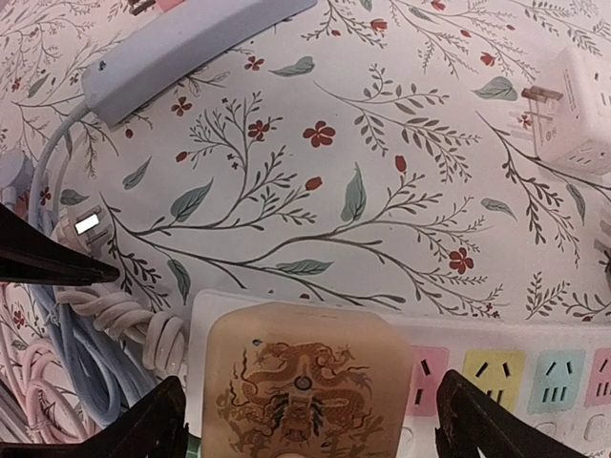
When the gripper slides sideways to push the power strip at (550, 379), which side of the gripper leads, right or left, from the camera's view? Right
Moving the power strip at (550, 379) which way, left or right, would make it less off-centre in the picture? Left
